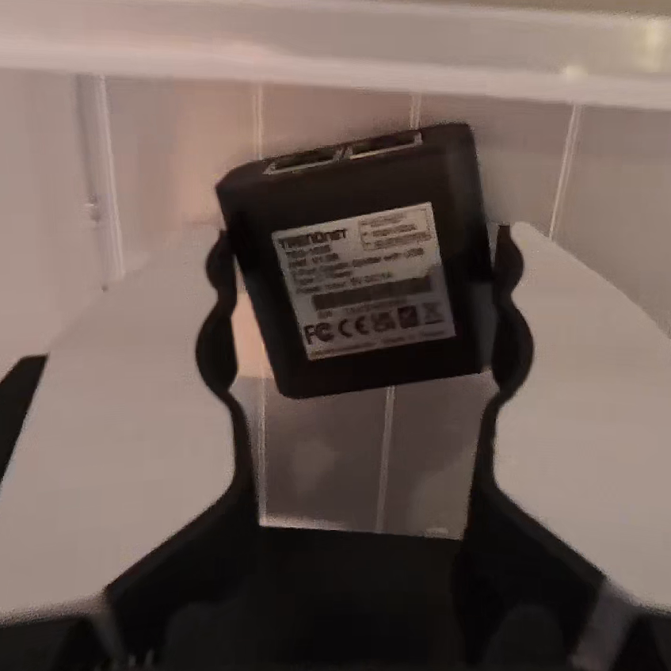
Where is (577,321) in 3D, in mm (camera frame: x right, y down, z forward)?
(37, -3, 95)

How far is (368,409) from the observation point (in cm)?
17.6

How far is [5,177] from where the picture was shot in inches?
6.05

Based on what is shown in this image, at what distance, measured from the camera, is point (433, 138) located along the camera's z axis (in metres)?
0.119

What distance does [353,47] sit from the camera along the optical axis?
5.14 inches

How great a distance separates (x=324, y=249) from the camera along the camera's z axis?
127 millimetres

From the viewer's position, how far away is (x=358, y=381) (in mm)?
142

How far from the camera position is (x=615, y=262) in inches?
5.84

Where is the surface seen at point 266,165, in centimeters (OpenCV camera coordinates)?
(-1.3, -3.6, 12.8)

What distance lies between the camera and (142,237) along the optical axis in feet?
0.518

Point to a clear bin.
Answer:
(352, 27)
